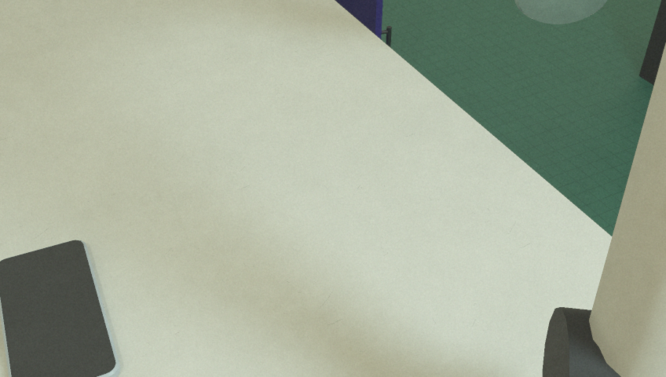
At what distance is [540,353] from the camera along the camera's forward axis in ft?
1.724

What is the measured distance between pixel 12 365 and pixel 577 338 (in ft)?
1.197

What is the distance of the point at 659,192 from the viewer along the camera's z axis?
0.297 metres

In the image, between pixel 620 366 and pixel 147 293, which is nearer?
pixel 620 366

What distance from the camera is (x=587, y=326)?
362 millimetres

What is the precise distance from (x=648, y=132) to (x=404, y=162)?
1.309ft

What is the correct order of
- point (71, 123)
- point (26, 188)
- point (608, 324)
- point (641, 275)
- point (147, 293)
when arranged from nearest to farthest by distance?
point (641, 275) → point (608, 324) → point (147, 293) → point (26, 188) → point (71, 123)

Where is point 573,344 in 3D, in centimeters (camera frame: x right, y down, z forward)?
(11.2, 7.3, 35.4)

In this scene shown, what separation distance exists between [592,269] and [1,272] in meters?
0.452

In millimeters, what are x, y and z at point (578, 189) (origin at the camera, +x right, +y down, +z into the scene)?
(627, 3, 1940)

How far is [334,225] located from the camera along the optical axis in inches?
24.67

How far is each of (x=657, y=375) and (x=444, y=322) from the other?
0.219m

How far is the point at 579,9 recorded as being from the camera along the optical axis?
70.3 centimetres

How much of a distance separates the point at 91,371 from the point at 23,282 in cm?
10.8

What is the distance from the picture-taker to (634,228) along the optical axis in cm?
31.4

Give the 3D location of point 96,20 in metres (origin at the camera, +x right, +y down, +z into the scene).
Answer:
(-0.282, -0.200, 0.906)

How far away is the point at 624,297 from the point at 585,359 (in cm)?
4.0

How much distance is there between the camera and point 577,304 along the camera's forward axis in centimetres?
56.1

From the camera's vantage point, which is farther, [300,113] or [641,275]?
[300,113]

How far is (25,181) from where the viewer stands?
26.39 inches

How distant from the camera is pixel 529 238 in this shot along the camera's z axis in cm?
61.5

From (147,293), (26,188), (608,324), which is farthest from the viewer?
(26,188)

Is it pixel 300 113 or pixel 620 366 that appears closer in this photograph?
pixel 620 366
